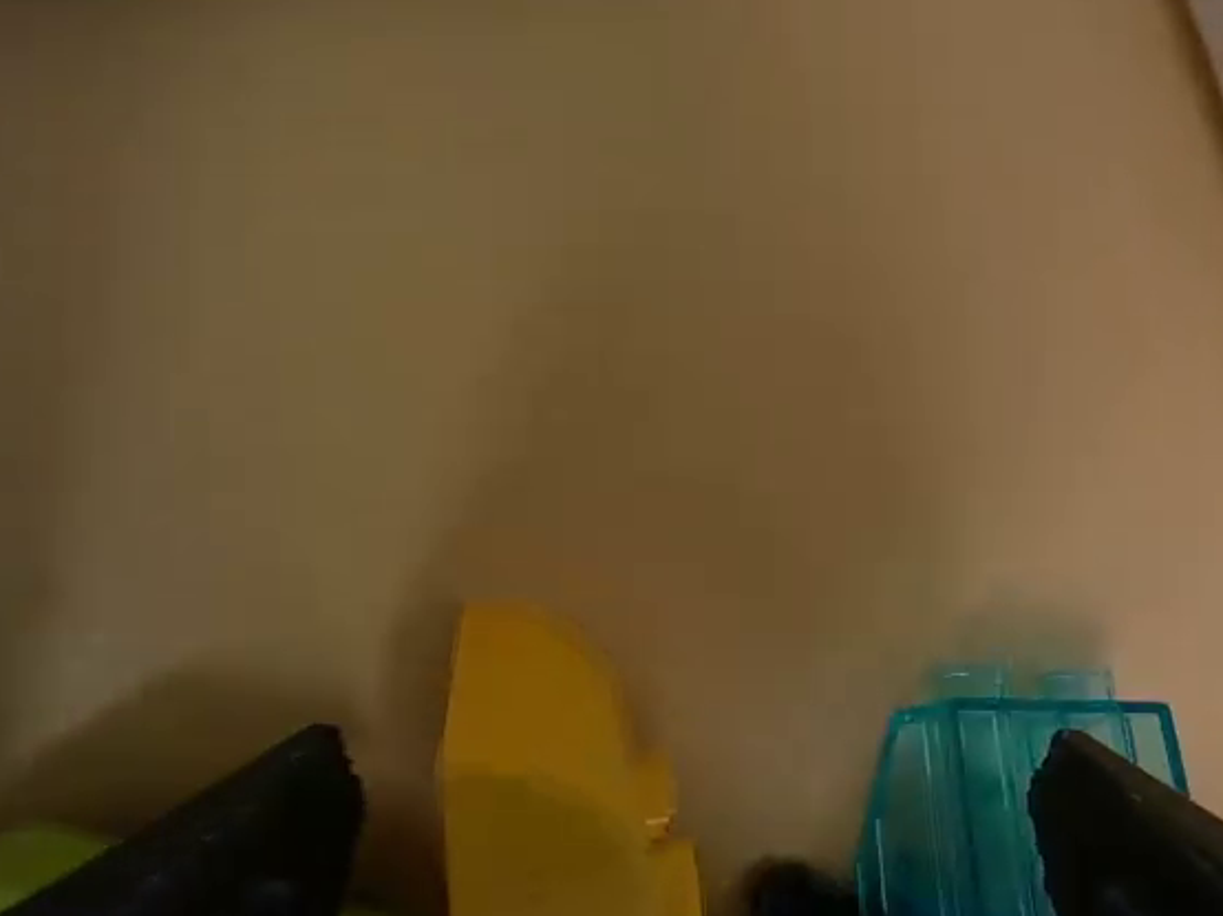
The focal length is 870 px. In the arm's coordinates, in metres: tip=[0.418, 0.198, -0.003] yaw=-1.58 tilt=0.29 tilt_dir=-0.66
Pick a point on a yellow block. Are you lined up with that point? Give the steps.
Yellow block: pixel (541, 822)
Where the gripper would land: (668, 703)
Error right in the image ≈ -0.017 m
Error up in the image ≈ 0.006 m (as if seen from straight overhead; perspective puts the point's pixel below the landing spot)
Image right, in the arm's axes = (cos(yaw), sin(yaw)) = (cos(-1.58), sin(-1.58)) = (-0.009, -1.000)
Image up, in the arm's axes = (-sin(yaw), cos(yaw)) = (1.000, -0.009)
Move = error right × image right + error up × image up = -0.017 × (-0.009, -1.000) + 0.006 × (1.000, -0.009) = (0.006, 0.017) m
Goal = tip + move = (0.418, 0.198) + (0.006, 0.017) = (0.424, 0.215) m
Distance to move = √(0.006² + 0.017²) = 0.018 m
Lined up (within 0.02 m)? 0.018 < 0.02, so yes
